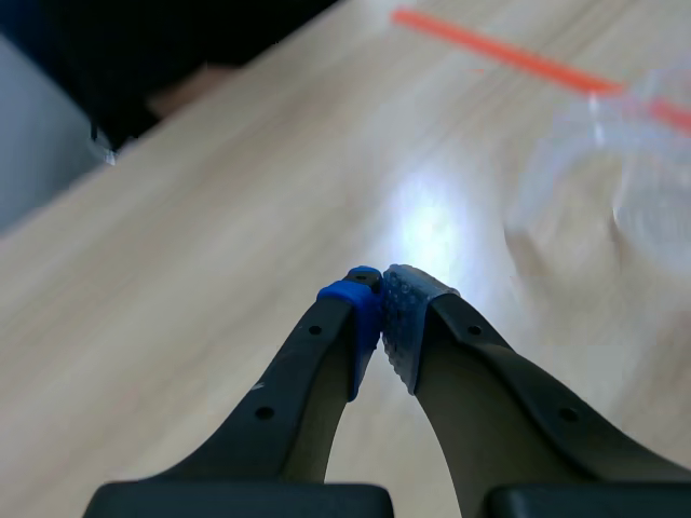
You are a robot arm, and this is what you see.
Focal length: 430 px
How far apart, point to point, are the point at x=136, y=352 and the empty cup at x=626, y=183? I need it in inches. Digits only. 12.7
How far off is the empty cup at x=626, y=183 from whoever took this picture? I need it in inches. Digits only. 10.4
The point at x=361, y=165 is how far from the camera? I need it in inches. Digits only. 12.2
